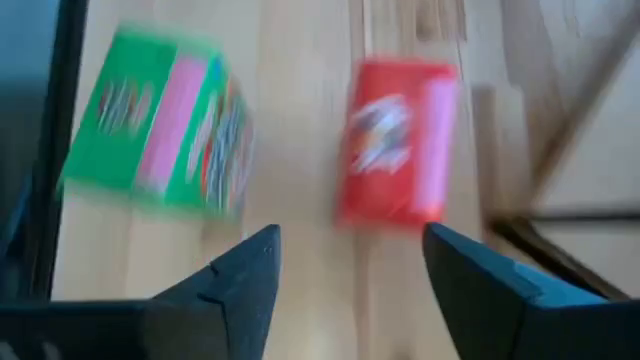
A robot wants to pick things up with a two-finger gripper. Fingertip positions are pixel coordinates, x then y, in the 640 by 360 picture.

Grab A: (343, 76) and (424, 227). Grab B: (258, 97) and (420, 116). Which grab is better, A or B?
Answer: A

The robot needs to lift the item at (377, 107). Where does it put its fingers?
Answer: [[319, 145], [449, 165]]

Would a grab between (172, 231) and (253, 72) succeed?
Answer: Yes

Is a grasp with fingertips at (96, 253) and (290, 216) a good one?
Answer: No

